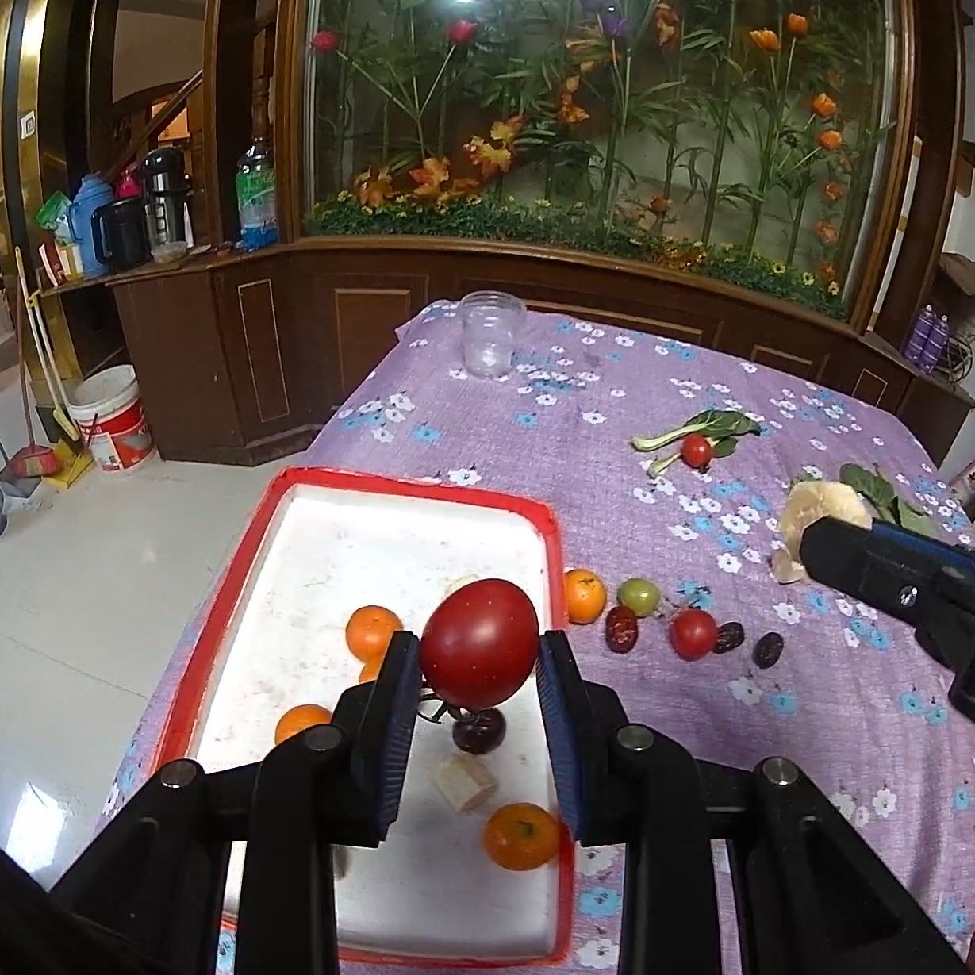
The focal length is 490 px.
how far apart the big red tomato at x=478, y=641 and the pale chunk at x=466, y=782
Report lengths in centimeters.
14.1 cm

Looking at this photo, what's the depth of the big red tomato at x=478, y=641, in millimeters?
108 mm

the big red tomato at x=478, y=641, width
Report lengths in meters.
0.028 m

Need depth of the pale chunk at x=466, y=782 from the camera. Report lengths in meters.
0.210 m

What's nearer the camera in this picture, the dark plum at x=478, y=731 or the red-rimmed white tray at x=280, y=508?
the dark plum

